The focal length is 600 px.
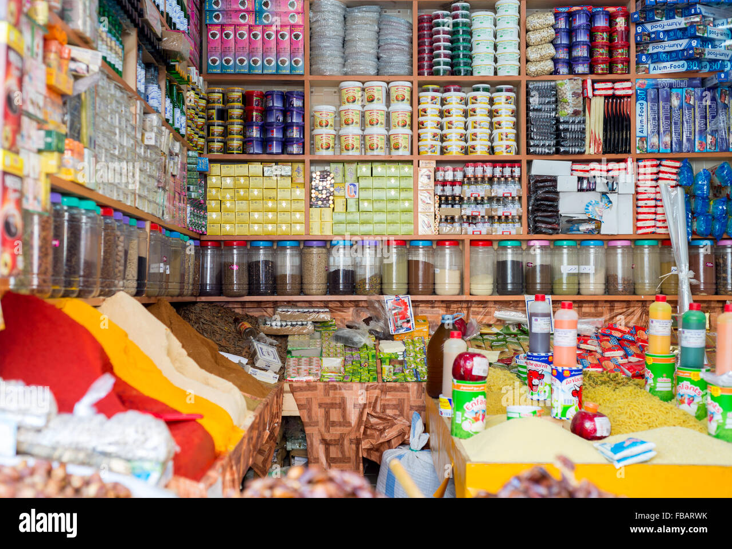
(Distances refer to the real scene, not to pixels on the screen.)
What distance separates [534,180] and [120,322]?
267 cm

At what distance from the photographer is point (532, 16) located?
3675mm

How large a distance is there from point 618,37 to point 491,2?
2.63 ft

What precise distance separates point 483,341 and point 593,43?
1975 mm

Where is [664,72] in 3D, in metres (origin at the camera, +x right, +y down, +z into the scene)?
(1.81, -1.23, 3.66)

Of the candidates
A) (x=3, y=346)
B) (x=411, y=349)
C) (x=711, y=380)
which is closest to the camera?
(x=3, y=346)

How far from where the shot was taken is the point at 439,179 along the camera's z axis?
12.0ft

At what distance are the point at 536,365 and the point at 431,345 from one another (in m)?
0.63

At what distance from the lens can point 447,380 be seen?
79.3 inches

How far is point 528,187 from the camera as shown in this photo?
3.74 m

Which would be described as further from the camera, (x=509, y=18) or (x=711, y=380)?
(x=509, y=18)

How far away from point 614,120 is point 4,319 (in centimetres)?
346

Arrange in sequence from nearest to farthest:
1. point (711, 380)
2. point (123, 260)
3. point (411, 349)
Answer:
point (711, 380) < point (123, 260) < point (411, 349)

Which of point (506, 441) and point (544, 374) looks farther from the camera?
point (544, 374)

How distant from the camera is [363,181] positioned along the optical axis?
3.63 meters

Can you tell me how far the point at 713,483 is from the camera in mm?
1439

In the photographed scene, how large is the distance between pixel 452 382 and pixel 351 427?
3.71 ft

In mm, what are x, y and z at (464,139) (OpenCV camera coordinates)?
(612, -843, 3749)

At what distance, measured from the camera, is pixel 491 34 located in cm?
365

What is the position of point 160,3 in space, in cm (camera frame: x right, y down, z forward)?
(-88, -116, 257)

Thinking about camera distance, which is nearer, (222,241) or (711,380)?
(711,380)

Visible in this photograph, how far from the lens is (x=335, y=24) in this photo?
3.64m

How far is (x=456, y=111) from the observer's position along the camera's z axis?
12.0 ft
